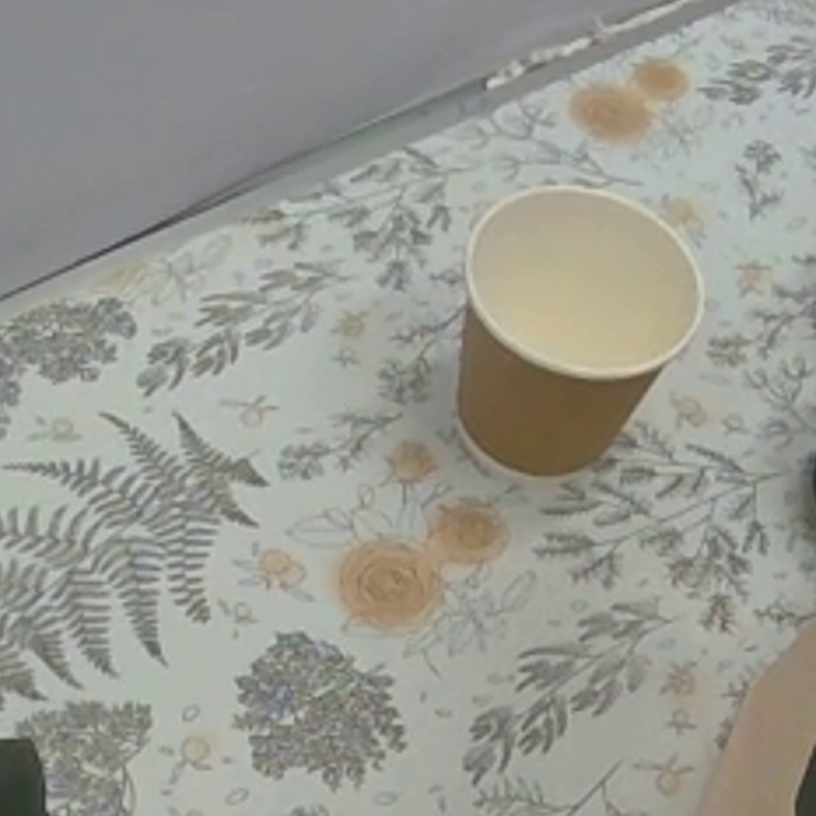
20 cm of clearance, enough for the tan cup at pixel (583, 281)? Answer yes or no.
Answer:
yes
How far does the camera sit from the tan cup at pixel (583, 281)? Use centimetres. Round it.
Answer:
about 53 cm
